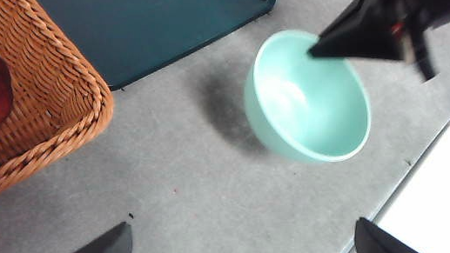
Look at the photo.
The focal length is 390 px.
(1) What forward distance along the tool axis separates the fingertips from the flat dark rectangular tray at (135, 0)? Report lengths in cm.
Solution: 34.3 centimetres
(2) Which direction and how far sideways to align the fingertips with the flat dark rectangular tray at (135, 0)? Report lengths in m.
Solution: left: 0.118 metres
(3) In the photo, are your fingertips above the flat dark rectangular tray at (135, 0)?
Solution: no
